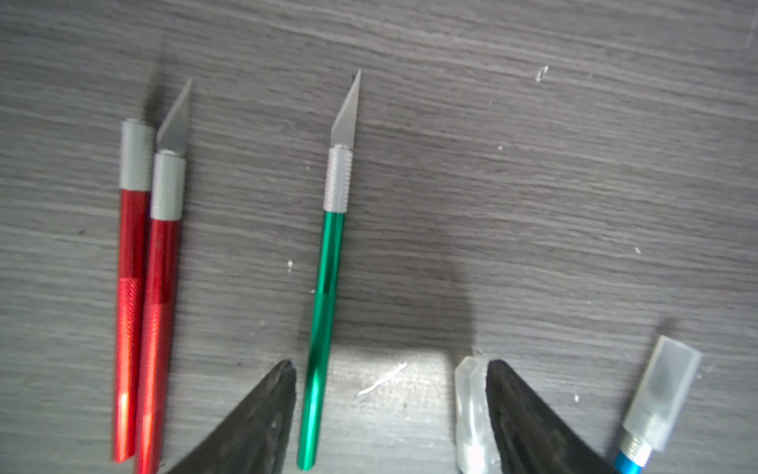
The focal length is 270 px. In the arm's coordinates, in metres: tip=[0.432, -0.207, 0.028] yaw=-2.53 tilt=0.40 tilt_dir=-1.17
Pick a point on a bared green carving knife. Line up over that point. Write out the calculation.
Bared green carving knife: pixel (328, 294)
Where the gripper would land: (384, 365)
Gap right in the image ~ -0.021 m
Gap up in the image ~ 0.028 m
Image right, in the arm's axes = (cos(yaw), sin(yaw)) = (cos(-2.53), sin(-2.53)) = (-0.819, -0.574)
Image up, in the arm's axes = (-sin(yaw), cos(yaw)) = (0.574, -0.819)
Move = gap right * image right + gap up * image up = -0.021 * (-0.819, -0.574) + 0.028 * (0.574, -0.819) = (0.033, -0.011) m
New position = tip + move = (0.432, -0.207) + (0.033, -0.011) = (0.465, -0.218) m
Distance to move = sqrt(0.033**2 + (-0.011)**2) = 0.035 m
Already lined up (within 0.02 m)? 0.035 >= 0.02, so no
